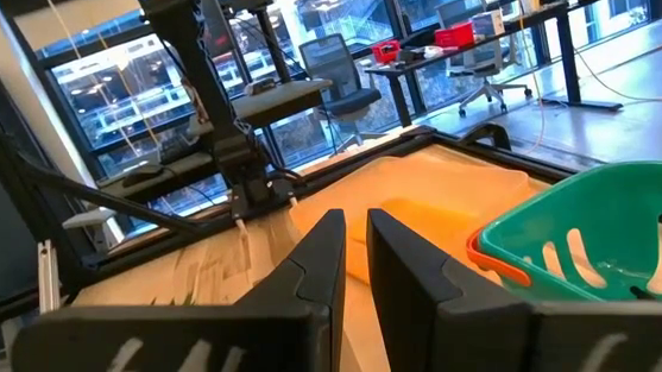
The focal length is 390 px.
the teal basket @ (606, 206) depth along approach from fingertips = 7.4 in
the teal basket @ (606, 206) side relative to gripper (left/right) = right
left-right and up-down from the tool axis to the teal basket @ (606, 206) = right: 8.9 in / down: 3.7 in
